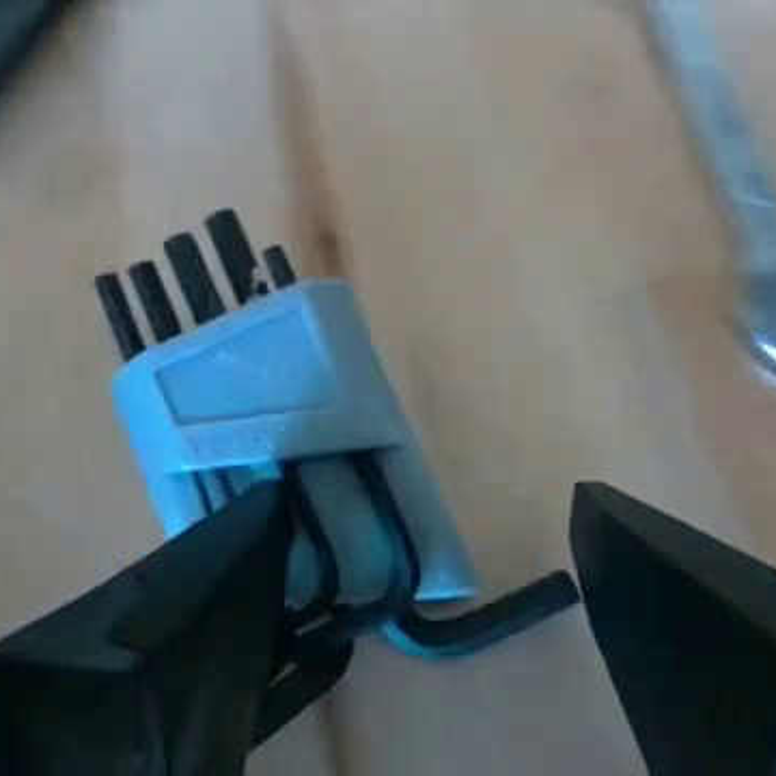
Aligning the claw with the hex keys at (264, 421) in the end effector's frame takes 27 millimeters to the left and 16 millimeters up.
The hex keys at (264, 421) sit 103 millimeters from the camera.
